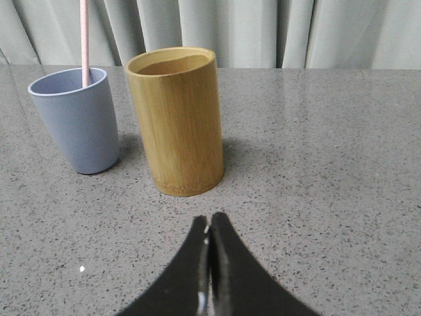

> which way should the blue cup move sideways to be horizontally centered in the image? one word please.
right
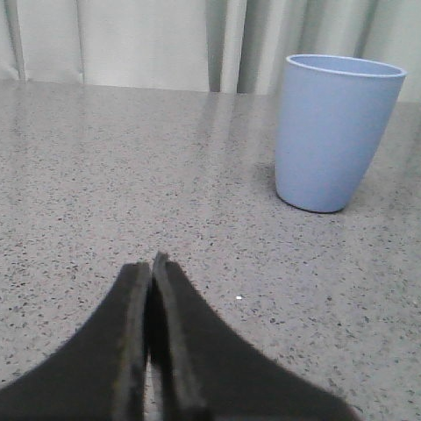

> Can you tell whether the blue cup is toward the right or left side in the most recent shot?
right
